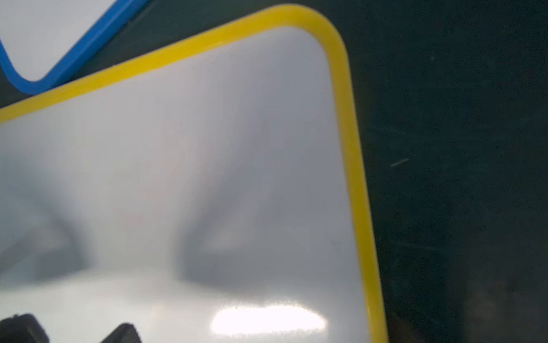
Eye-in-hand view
The spot at 250,282 is how far from the camera?
Options: 10.7 centimetres | 6.9 centimetres
10.7 centimetres
Distance from camera to the spot at 326,321: does it exceed 20 centimetres?
Options: No | Yes
No
Between the spot at 464,147 and the spot at 280,95, what's the distance?
Options: 5.8 centimetres | 2.2 centimetres | 3.5 centimetres | 9.6 centimetres
5.8 centimetres
Can you tell how far the spot at 464,147 is from the camera?
Options: 8.6 centimetres | 13.4 centimetres
8.6 centimetres
